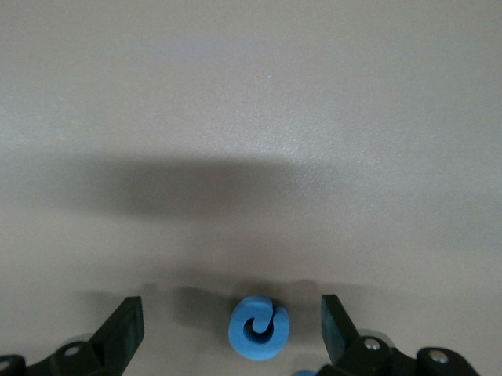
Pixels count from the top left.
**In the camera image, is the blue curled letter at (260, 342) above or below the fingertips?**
The blue curled letter at (260, 342) appears below the fingertips in the camera image.

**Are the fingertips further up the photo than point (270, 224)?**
No.

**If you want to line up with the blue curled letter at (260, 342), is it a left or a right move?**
I'd say right.

